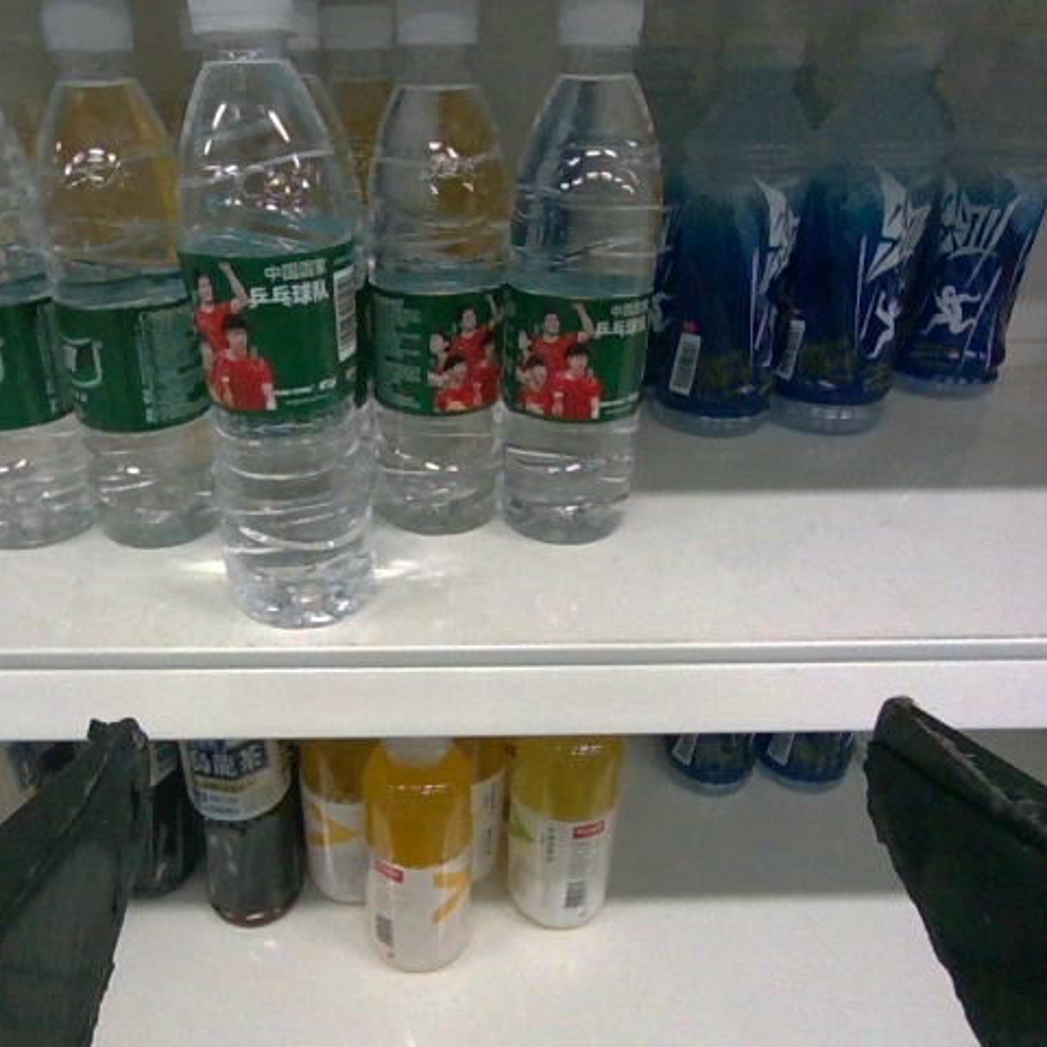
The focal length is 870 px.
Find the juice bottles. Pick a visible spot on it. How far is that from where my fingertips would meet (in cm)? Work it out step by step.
Where the fingertips would meet: at (498, 740), depth ~ 10.1 cm
Juice bottles: at (419, 851), depth ~ 48.8 cm
Forward = object depth - fingertip depth = 48.8 - 10.1 = 38.7 cm
Right of the fingertips ~ -1.0 cm
Down from the fingertips ~ 15.1 cm
Total distance = sqrt(forward**2 + right**2 + down**2) = sqrt(38.7**2 + (-1.0)**2 + 15.1**2) = 41.6 cm
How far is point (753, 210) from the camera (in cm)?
47.2
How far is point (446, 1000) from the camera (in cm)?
53.0
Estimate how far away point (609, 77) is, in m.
0.344
